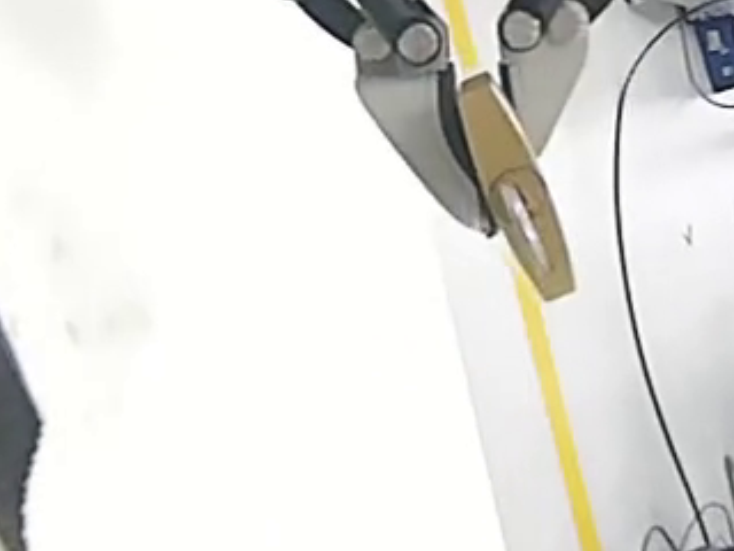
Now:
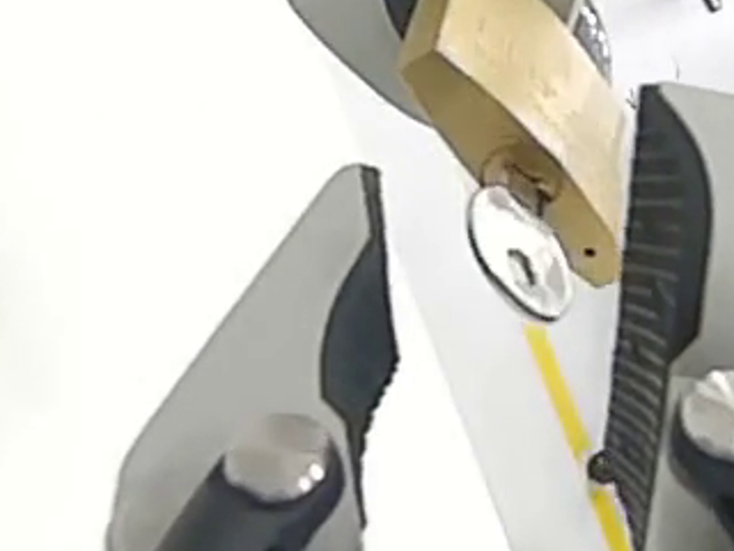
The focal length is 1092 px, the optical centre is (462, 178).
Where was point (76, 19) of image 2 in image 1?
[236, 98]
